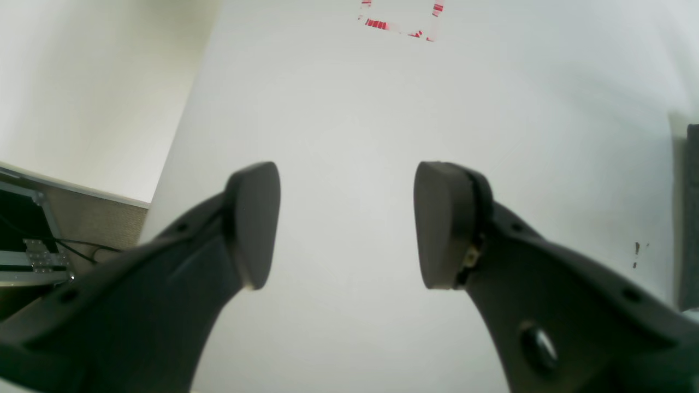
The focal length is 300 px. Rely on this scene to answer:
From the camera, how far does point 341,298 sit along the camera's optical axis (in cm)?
25.8

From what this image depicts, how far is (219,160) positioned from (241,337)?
16.1 cm

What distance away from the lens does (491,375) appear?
0.241m

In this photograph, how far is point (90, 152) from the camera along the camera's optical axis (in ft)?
1.149

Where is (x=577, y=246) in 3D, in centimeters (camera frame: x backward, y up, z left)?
(-25.9, -4.1, -19.5)

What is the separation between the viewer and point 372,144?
28.4 cm

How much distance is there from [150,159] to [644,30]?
1.855 ft

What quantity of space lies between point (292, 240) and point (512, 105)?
0.248 m

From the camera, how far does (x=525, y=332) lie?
2.68 inches

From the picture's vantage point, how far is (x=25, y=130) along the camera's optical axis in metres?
0.336

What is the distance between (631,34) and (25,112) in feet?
2.205

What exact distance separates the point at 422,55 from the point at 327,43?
99 millimetres

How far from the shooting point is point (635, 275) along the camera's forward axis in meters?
0.254

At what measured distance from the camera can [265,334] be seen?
0.253 m

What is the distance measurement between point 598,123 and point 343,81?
250 millimetres

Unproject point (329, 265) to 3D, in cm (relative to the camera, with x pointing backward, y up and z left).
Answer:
(-26.3, -5.8, 2.3)

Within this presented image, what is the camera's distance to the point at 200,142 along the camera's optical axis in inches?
11.30

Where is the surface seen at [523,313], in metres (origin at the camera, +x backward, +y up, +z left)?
(-0.069, -0.027, -0.039)
